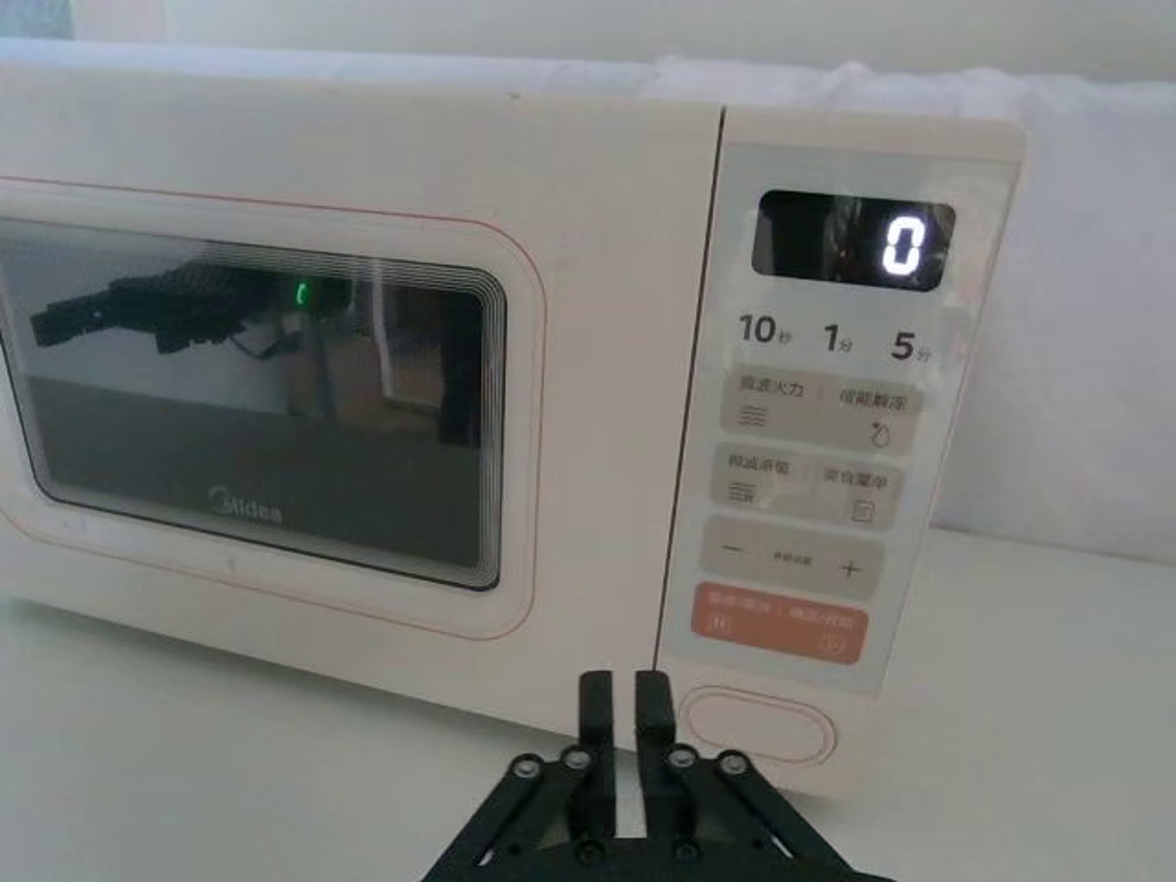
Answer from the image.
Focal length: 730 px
Prompt: real length of the button @ (x=811, y=561)?
A) 12.7 centimeters B) 5.8 centimeters
Response: B

Prompt: Let's figure out how wide the display @ (x=855, y=239) is.
A) 1.1 centimeters B) 2.3 centimeters C) 4.7 centimeters D) 9.8 centimeters
Response: B

Prompt: Which is the far one, the button @ (x=811, y=561) or the display @ (x=855, y=239)?
A) the button B) the display
Response: A

Prompt: Distance of the button @ (x=811, y=561) relative to the display @ (x=855, y=239)?
A) 10.3 centimeters B) 6.0 centimeters C) 29.9 centimeters D) 17.5 centimeters
Response: A

